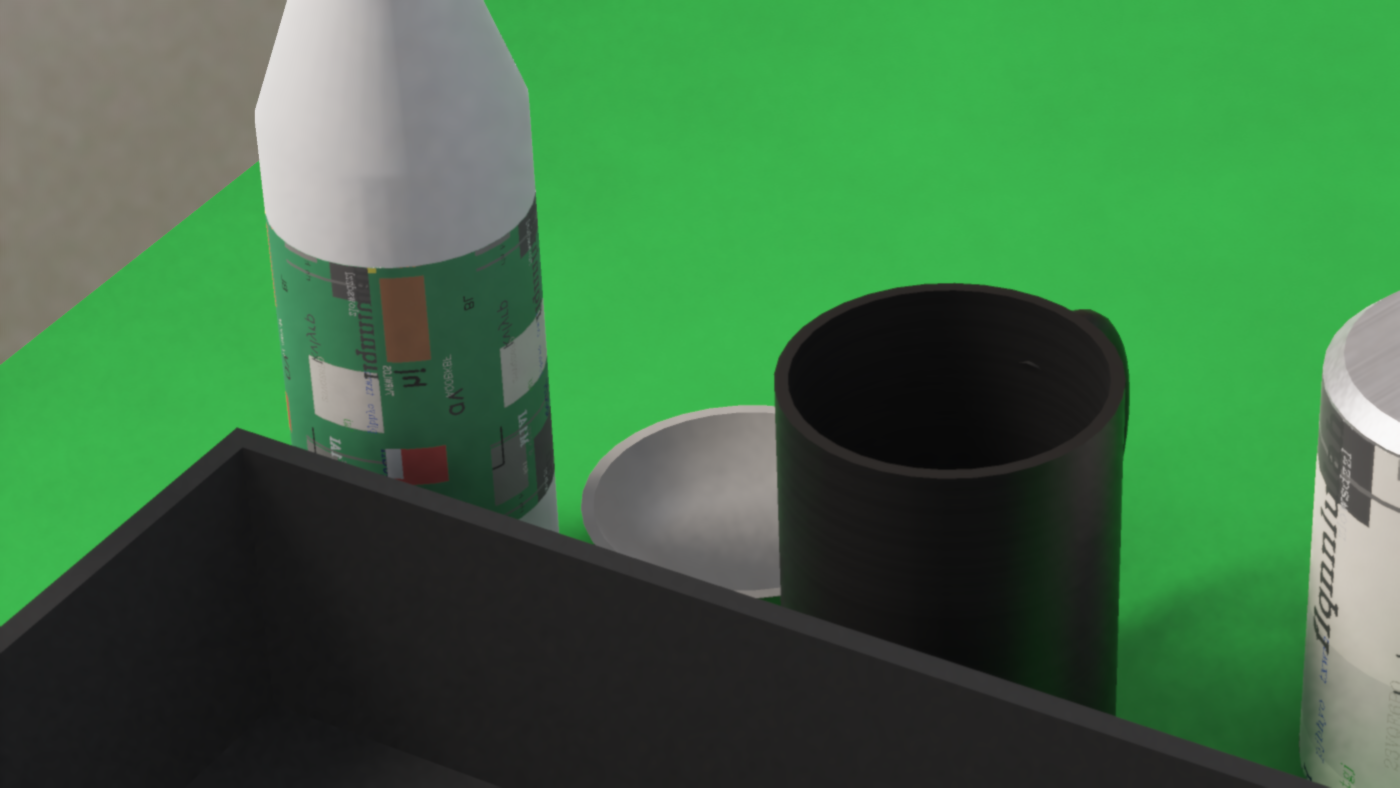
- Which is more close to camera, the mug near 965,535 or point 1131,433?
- The mug near 965,535
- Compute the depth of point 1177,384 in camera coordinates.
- About 100.7 centimetres
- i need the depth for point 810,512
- About 82.5 centimetres
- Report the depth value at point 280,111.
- About 84.6 centimetres
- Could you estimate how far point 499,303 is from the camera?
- About 86.7 centimetres
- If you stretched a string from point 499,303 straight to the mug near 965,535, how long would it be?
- About 12.4 centimetres
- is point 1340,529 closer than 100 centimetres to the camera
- Yes
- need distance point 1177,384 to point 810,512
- About 20.9 centimetres
